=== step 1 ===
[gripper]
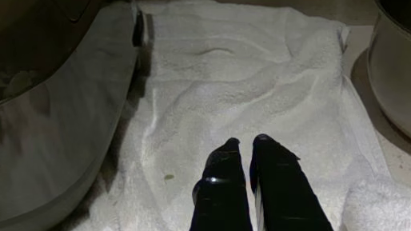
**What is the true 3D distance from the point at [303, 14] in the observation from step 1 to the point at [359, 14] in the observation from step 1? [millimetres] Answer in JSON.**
{"estimate_mm": 70}

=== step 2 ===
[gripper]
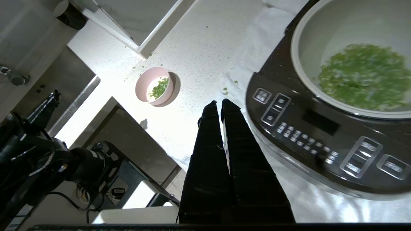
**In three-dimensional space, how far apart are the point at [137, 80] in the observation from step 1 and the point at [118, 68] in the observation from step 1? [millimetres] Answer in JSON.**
{"estimate_mm": 114}

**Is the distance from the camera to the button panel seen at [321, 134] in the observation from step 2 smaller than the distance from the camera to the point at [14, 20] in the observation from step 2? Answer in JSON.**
{"estimate": true}

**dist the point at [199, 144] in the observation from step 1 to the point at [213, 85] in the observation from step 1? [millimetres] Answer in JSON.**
{"estimate_mm": 91}

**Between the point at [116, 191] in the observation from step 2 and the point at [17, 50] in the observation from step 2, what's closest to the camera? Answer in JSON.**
{"estimate": "point at [116, 191] in the observation from step 2"}

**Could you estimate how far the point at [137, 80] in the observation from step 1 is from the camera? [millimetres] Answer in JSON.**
{"estimate_mm": 550}

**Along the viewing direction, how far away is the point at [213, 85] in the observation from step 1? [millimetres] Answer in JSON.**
{"estimate_mm": 542}

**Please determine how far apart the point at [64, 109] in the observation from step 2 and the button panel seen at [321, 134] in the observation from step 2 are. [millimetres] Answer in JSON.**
{"estimate_mm": 1260}

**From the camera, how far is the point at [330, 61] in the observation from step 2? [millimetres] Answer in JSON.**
{"estimate_mm": 405}

